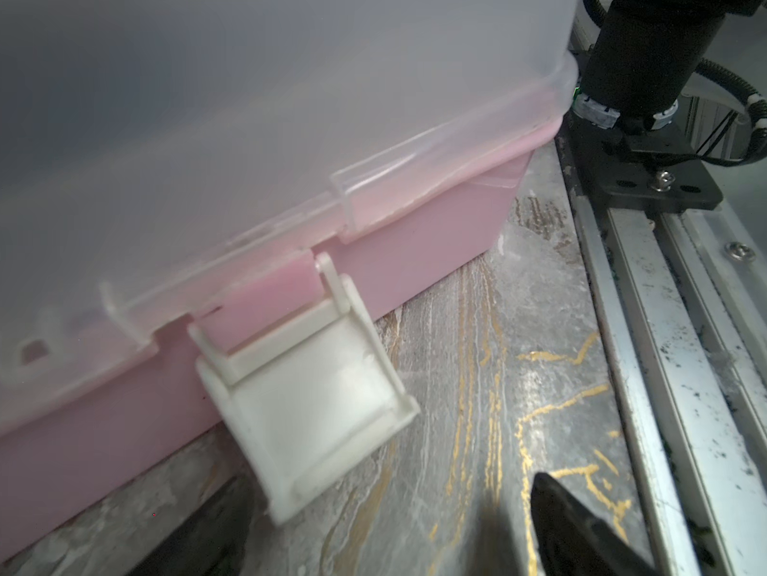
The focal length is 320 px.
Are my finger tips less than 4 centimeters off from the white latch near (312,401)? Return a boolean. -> true
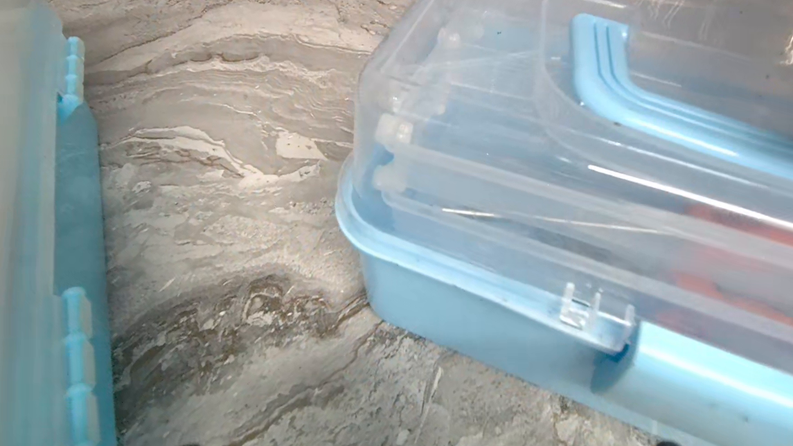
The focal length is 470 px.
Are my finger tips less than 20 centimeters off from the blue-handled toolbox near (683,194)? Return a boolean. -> true
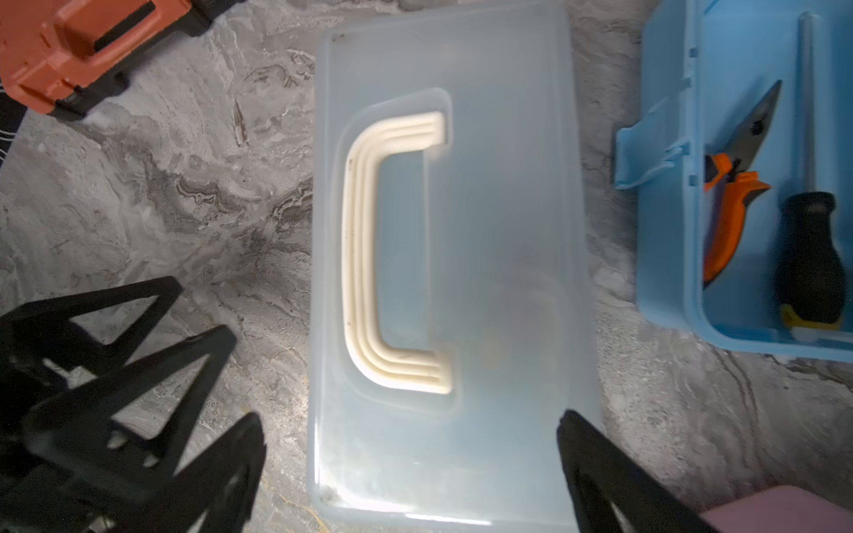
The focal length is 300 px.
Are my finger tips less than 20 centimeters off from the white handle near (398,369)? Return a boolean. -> true
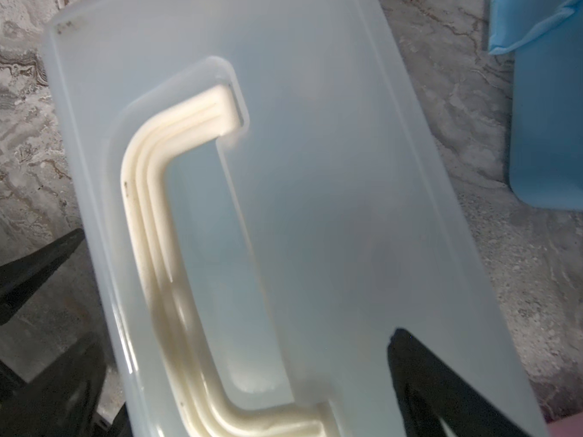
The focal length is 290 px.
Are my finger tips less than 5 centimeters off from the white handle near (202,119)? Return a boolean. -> false
